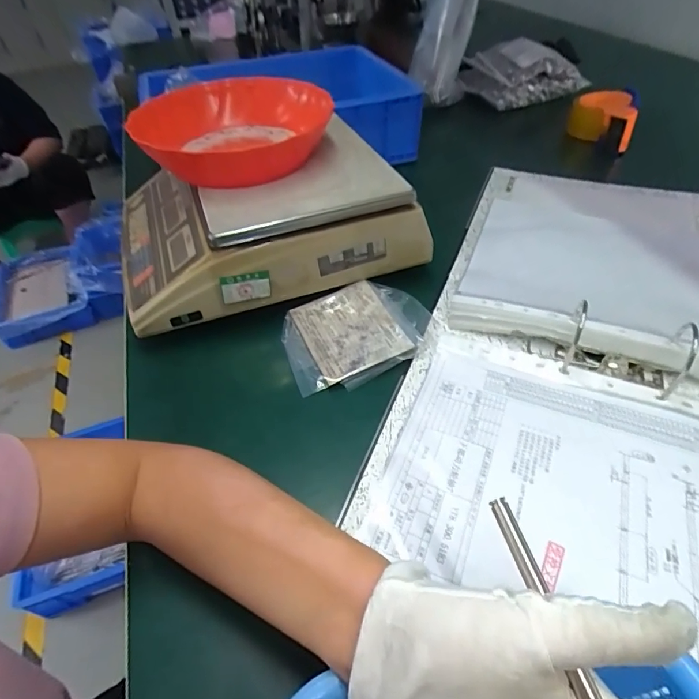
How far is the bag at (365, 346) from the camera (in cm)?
45.5
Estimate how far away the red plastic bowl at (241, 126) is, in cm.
48.1
